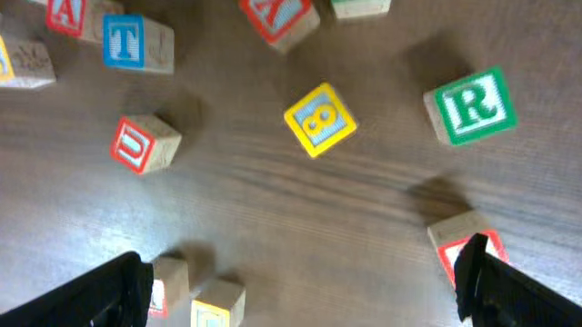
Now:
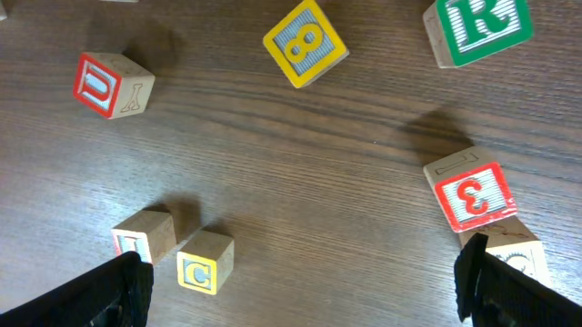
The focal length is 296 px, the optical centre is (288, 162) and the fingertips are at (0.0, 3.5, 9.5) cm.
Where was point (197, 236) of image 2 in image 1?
[211, 285]
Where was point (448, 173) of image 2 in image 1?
[451, 235]
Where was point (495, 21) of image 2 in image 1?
[485, 110]
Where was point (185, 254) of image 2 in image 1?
[199, 303]
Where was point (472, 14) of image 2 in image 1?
[465, 104]
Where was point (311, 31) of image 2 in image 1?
[326, 110]
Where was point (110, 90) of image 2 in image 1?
[143, 149]
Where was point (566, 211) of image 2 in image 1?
[564, 274]
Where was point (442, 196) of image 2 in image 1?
[445, 258]
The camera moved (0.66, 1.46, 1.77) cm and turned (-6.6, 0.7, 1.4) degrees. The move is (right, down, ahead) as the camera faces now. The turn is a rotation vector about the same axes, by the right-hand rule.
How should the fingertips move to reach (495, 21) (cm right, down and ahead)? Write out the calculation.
In image 1: (485, 110)
Lens distortion: small
With the camera's turn undone = (485, 110) rotated by (6.6, -0.7, -1.4) degrees = (484, 70)
Disparity in y = 70 − 21 = 49 px
Pixels from centre = 70 − 162 = -92 px
Depth = (focal length × move down − pixels from centre × move ahead) / disparity = (296 × 1.46 − (-92) × 1.77) / 49 = (432.16 − (-162.84)) / 49 = 595 / 49 = 12.1 cm
Right of the camera ≈ 8.6 cm
Down from the camera ≈ -5.9 cm
Offset = (right, down, depth) − fingertips = (8.6, -5.9, 12.1) − (0.0, 3.5, 9.5) = (8.6, -9.4, 2.6) cm
Would closing now pinch that exact spot? no
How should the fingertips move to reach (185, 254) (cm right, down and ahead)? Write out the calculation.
In image 1: (199, 303)
Lens distortion: small
With the camera's turn undone = (199, 303) rotated by (6.6, -0.7, -1.4) degrees = (202, 266)
Disparity in x = 202 − 185 = 17 px
Pixels from centre = 202 − 288 = -86 px
Depth = (focal length × move right − pixels from centre × move ahead) / disparity = (296 × 0.66 − (-86) × 1.77) / 17 = (195.36 − (-152.22)) / 17 = 347.58 / 17 = 20.4 cm
Right of the camera = (x − centre x) × depth / focal length = (185 − 288) × 20.4 / 296 = -7.1 cm
Down from the camera = (y − centre y) × depth / focal length = (254 − 162) × 20.4 / 296 = 6.3 cm
Offset = (right, down, depth) − fingertips = (-7.1, 6.3, 20.4) − (0.0, 3.5, 9.5) = (-7.1, 2.8, 10.9) cm
Would closing now pinch that exact spot? no
